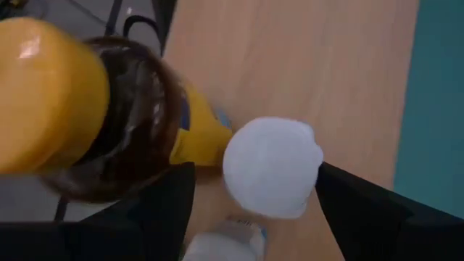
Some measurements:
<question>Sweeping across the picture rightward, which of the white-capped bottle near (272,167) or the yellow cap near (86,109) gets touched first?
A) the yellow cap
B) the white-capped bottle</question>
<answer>A)</answer>
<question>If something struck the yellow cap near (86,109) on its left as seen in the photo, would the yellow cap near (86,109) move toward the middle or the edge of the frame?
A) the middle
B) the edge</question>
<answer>A)</answer>
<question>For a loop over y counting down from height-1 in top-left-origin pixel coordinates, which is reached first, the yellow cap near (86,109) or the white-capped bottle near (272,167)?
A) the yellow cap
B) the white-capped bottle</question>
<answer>B)</answer>
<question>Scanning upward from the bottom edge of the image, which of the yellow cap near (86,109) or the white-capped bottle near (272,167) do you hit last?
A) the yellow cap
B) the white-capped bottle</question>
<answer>A)</answer>
